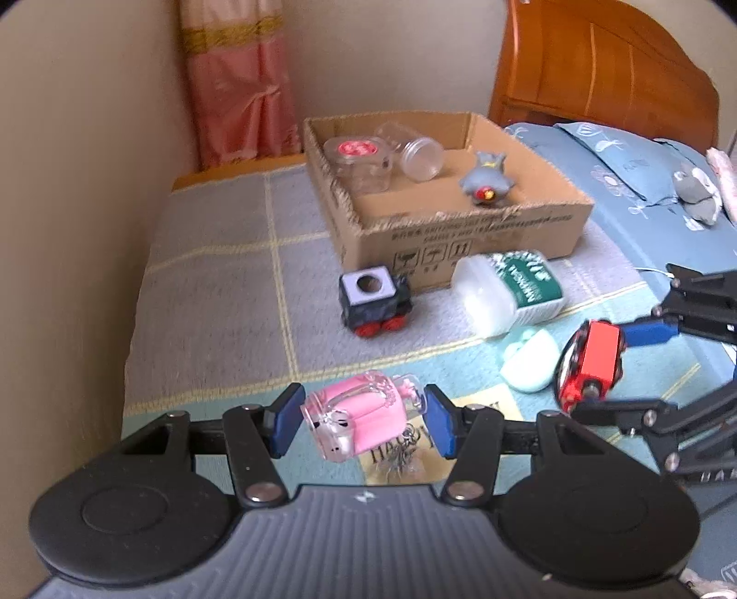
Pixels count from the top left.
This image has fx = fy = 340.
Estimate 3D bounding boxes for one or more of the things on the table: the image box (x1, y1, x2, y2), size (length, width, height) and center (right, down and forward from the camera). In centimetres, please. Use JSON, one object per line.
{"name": "toy train car", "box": [339, 266, 412, 338], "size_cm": [5.1, 2.7, 4.7], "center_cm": [0.4, 0.6, 25.0]}
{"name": "mint green plastic object", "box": [500, 327, 561, 393], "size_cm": [5.0, 4.6, 2.3], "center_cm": [12.2, 4.8, 24.0]}
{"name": "white plastic bottle", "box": [451, 251, 565, 338], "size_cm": [8.0, 6.2, 4.2], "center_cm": [11.6, -0.3, 26.9]}

